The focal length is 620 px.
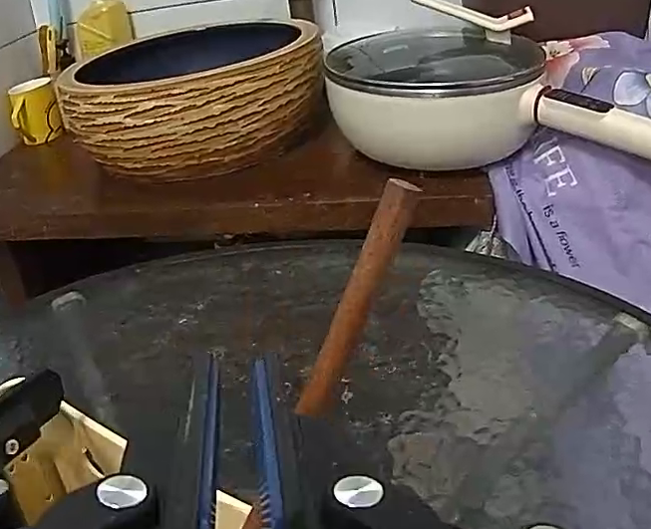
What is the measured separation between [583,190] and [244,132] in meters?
0.412

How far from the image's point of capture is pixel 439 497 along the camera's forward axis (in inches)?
13.92

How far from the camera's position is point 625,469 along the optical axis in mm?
347

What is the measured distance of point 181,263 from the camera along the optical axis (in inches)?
24.31

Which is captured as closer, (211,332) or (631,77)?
(211,332)

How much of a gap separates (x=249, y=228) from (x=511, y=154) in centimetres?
32.7

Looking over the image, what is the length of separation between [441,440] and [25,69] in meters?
1.037

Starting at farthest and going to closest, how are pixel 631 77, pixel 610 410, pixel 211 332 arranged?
pixel 631 77
pixel 211 332
pixel 610 410

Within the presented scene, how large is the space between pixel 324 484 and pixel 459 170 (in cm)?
67.5

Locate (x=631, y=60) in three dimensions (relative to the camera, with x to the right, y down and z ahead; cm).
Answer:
(39.1, -24.1, 66.9)

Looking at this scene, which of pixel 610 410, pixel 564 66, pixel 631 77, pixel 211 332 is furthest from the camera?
pixel 564 66

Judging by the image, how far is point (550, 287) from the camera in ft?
1.710

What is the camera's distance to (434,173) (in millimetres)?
726

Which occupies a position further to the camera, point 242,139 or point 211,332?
point 242,139

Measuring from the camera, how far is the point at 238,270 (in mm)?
596

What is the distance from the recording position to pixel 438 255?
585mm

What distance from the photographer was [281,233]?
0.718 meters

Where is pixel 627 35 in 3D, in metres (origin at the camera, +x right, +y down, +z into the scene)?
(0.437, -0.307, 0.748)

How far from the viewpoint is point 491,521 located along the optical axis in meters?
0.334

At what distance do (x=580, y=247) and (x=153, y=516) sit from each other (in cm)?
64.7

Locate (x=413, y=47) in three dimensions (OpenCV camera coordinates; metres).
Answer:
(0.119, -0.276, 0.754)

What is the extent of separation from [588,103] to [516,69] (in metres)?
0.096

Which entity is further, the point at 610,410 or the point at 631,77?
the point at 631,77
